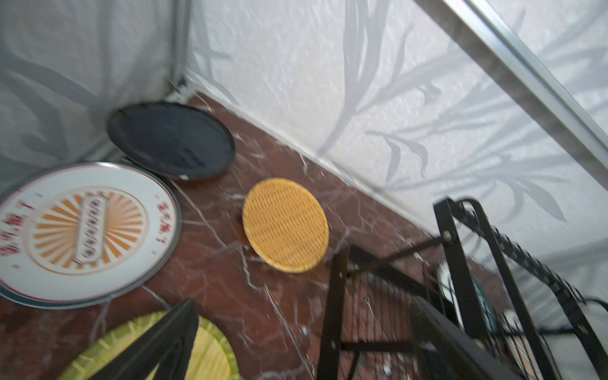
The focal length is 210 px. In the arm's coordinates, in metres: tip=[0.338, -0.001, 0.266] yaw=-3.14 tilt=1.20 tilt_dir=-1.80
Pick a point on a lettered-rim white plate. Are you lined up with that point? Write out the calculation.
Lettered-rim white plate: pixel (53, 305)
Spot straight below the gripper: (203, 346)
Error right in the image ≈ -0.155 m
Error up in the image ≈ 0.029 m
Image right, in the arm's axes = (cos(yaw), sin(yaw)) = (cos(-3.14), sin(-3.14)) = (-1.000, -0.002)
Image up, in the arm's axes = (-sin(yaw), cos(yaw)) = (0.002, -1.000)
Move = error right × image right + error up × image up = -0.155 × (-1.000, -0.002) + 0.029 × (0.002, -1.000) = (0.155, -0.029) m
Goal = tip + move = (0.338, -0.001) + (0.155, -0.029) = (0.493, -0.030) m
Length of the move = √(0.155² + (-0.029)²) = 0.158 m
Lined up (within 0.02 m)? 0.158 ≥ 0.02, so no
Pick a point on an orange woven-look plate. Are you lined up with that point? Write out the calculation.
Orange woven-look plate: pixel (283, 215)
Spot straight below the gripper: (203, 346)
Error right in the image ≈ 0.098 m
Error up in the image ≈ 0.206 m
Image right, in the arm's axes = (cos(yaw), sin(yaw)) = (cos(-3.14), sin(-3.14)) = (-1.000, -0.002)
Image up, in the arm's axes = (-sin(yaw), cos(yaw)) = (0.002, -1.000)
Move = error right × image right + error up × image up = 0.098 × (-1.000, -0.002) + 0.206 × (0.002, -1.000) = (-0.098, -0.206) m
Goal = tip + move = (0.338, -0.001) + (-0.098, -0.206) = (0.240, -0.207) m
Length of the move = √((-0.098)² + (-0.206)²) = 0.228 m
Lined up (within 0.02 m)? 0.228 ≥ 0.02, so no
